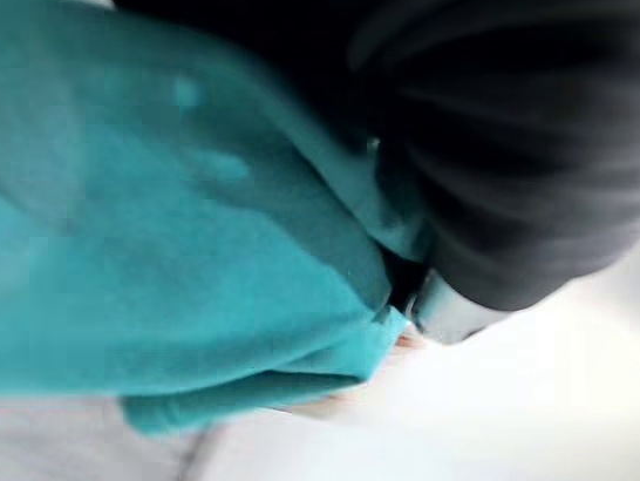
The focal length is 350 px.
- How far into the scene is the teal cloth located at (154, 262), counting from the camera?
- Roughly 7.9 cm.
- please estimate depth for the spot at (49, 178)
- Depth: 7.2 cm.
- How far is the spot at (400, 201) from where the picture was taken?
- Depth: 8.5 cm.
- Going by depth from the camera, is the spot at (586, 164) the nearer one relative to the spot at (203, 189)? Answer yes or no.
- Yes.
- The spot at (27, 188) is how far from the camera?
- Maybe 7.1 cm.
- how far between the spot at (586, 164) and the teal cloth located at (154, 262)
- Around 8.6 cm, point to point.
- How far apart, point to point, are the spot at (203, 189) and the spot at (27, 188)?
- Approximately 3.1 cm.
